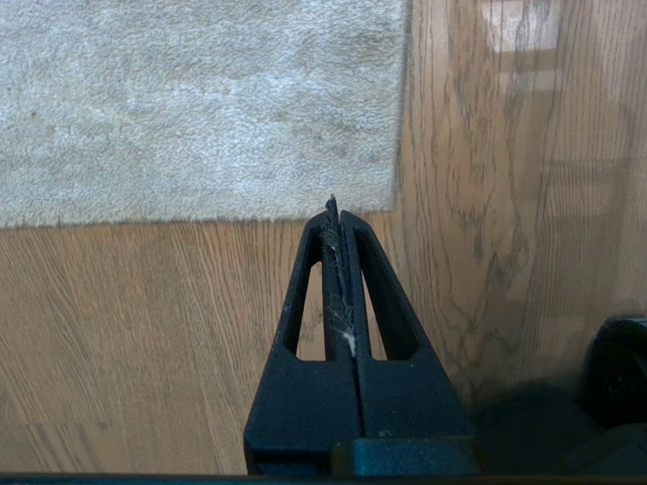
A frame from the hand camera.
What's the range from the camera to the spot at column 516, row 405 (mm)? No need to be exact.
536mm.
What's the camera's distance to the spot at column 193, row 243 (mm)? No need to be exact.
458mm.
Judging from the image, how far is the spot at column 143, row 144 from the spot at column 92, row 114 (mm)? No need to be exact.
53mm.
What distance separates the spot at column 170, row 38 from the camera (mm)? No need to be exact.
369mm.
